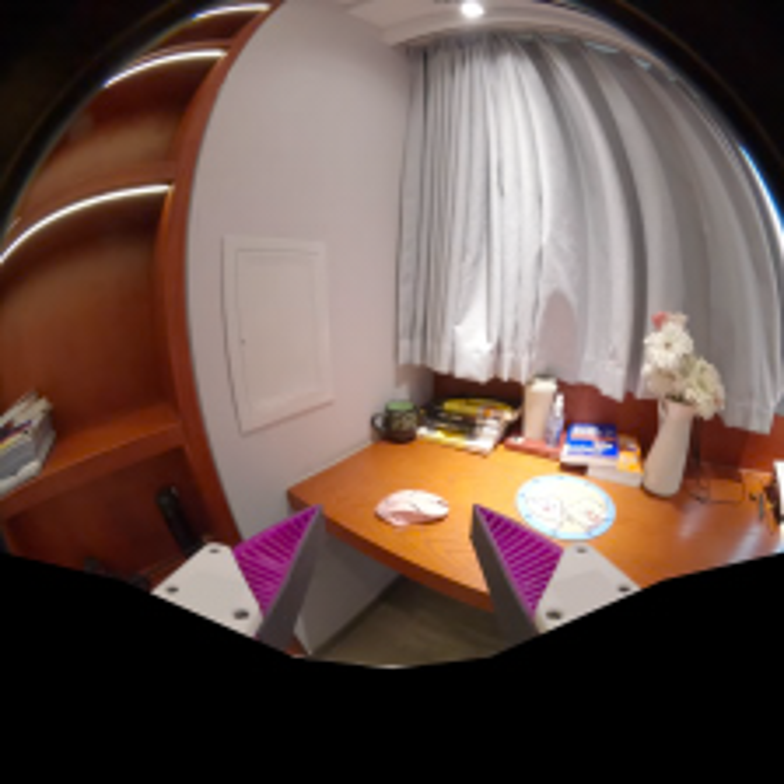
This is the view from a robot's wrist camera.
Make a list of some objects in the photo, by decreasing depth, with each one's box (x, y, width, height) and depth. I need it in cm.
- dark green mug: [371, 399, 49, 45], 79.1 cm
- book: [504, 434, 63, 28], 73.6 cm
- white bottle: [525, 378, 31, 63], 69.3 cm
- white bottle: [546, 396, 18, 52], 67.6 cm
- book: [560, 424, 60, 42], 64.0 cm
- book: [588, 434, 56, 52], 51.6 cm
- round patterned placemat: [514, 476, 102, 63], 50.7 cm

